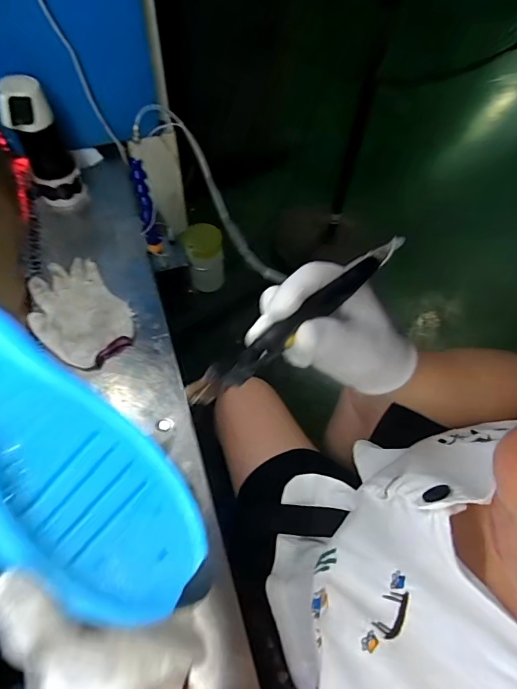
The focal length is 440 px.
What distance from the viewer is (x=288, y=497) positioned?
0.488m

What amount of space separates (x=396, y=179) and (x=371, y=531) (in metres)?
1.753

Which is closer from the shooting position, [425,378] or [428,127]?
[425,378]

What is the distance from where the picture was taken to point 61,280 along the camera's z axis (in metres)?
0.706

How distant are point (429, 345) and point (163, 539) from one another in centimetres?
119.3

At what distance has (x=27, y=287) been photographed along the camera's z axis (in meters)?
0.698

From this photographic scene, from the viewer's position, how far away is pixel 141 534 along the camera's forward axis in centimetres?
24.4

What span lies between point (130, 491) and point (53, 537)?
0.153 ft

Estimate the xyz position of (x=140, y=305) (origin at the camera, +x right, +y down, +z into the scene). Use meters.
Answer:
(-0.188, -0.062, 0.701)

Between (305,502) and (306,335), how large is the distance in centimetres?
28.4

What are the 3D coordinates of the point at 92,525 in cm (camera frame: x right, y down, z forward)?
(-8.9, 9.7, 23.5)

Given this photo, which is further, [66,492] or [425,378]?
[425,378]

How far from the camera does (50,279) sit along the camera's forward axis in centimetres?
71.2

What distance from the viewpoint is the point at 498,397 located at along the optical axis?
1.194 ft

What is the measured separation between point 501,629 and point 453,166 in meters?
1.879

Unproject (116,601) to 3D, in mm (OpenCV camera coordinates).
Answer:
(-70, 126, 216)

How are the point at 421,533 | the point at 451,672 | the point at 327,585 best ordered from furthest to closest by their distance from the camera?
the point at 327,585 → the point at 421,533 → the point at 451,672

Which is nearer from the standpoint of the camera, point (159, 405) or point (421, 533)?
point (421, 533)

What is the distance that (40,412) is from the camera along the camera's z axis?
0.251 m

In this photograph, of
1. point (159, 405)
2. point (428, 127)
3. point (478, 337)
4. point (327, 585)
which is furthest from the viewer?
point (428, 127)

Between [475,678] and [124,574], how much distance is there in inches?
6.68

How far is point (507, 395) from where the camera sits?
364 millimetres

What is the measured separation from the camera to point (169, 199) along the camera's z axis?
96.6cm
